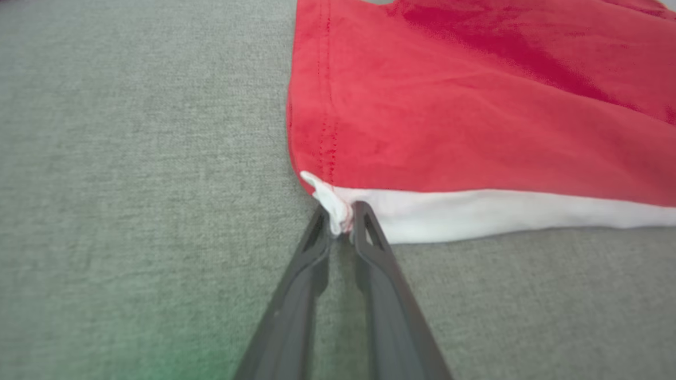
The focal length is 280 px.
### The point at [97, 232] nearer to the lens than the point at [485, 197]?
yes

### Which object, the point at [616, 377] or the point at [630, 146], has more distance to the camera?
point at [630, 146]

### How much deeper does the point at [80, 102] sit in the image than the point at [121, 245] in inches? Leave out the unit.
1.1

### Distance of the point at [382, 141] from the lens in inches? Leave out the unit.
4.9

### If you measured straight from the point at [382, 141] to the point at [97, 232] with a ruler, what would you get in inches? Leave out the unit.
4.4

### Estimate the distance that separates the point at [121, 245] and the point at [485, 197]. (Unit: inches) Leave out the unit.
5.4

### distance the point at [630, 146] and the point at [80, 102]
(Unit: inches) Leave out the unit.
10.2

